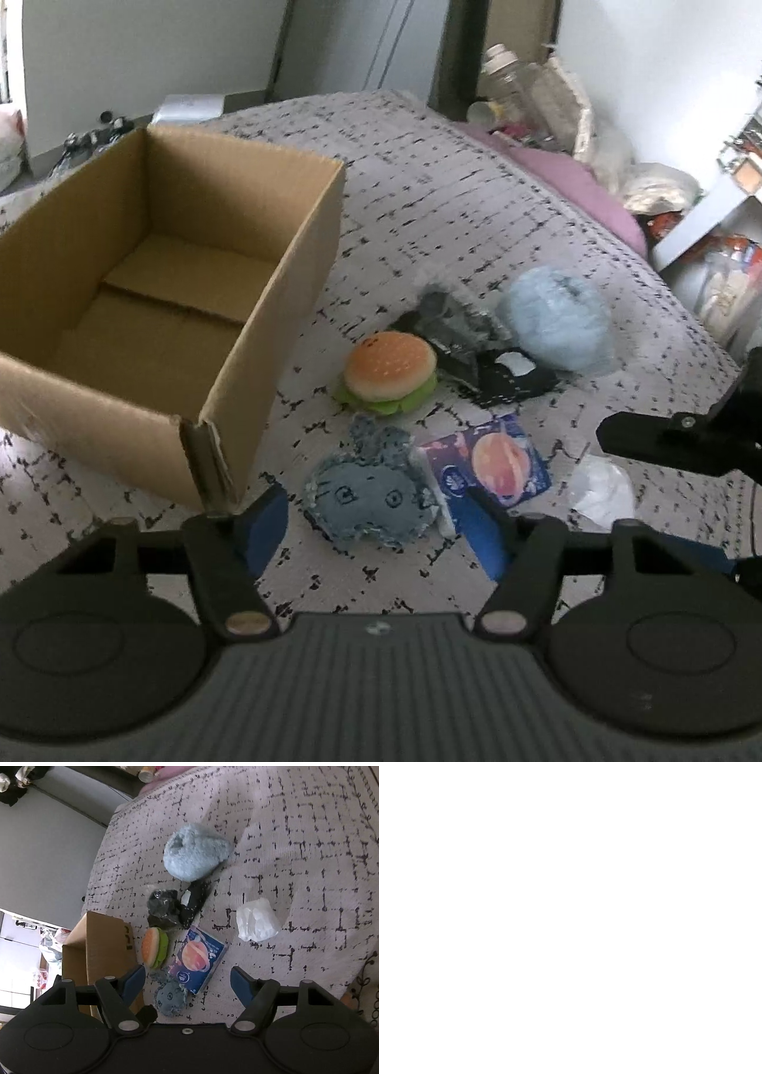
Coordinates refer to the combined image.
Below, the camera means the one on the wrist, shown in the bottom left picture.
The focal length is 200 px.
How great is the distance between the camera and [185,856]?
24.3 centimetres

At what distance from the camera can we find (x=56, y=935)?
1263 millimetres

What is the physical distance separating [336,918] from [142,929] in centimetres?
30.3

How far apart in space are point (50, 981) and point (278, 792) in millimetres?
2547

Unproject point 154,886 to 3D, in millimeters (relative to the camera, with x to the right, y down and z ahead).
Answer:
(-65, -63, 361)

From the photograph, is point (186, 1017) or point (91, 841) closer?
point (186, 1017)

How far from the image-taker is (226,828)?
0.285m

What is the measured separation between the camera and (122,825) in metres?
0.514

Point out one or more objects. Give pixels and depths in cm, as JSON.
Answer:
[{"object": "bedspread", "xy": [314, 852], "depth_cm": 19.4}, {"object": "white wrap", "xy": [257, 923], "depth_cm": 19.2}, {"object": "tissue pack", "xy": [198, 956], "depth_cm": 23.2}, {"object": "box", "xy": [102, 953], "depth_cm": 28.7}, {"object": "burger", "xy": [154, 948], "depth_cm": 27.4}]

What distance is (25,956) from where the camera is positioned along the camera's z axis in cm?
183.8

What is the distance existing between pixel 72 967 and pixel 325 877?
1.555 feet

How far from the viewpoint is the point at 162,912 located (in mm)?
289

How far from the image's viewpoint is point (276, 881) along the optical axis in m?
0.217

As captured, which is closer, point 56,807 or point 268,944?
point 268,944

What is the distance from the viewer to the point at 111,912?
435 millimetres

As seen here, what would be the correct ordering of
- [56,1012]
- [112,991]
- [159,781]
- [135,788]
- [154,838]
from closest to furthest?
1. [56,1012]
2. [112,991]
3. [154,838]
4. [159,781]
5. [135,788]

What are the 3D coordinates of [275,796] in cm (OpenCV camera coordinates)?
(13.4, -19.3, 24.5)

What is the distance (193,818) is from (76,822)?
143.3 cm
